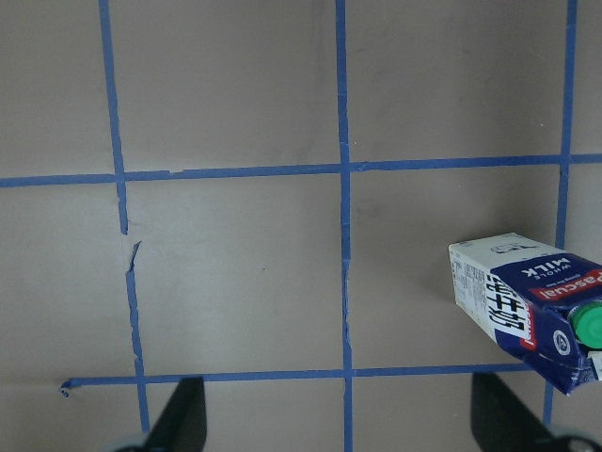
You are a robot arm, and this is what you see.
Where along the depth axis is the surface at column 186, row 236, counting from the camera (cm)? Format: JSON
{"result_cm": 48.4}
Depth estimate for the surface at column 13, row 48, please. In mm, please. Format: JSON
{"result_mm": 451}
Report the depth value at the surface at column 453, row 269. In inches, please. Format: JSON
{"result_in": 18.9}
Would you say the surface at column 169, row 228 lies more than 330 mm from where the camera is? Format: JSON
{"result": true}
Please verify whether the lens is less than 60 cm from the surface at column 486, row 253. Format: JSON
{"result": true}
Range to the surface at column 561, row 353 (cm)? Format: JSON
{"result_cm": 31.3}
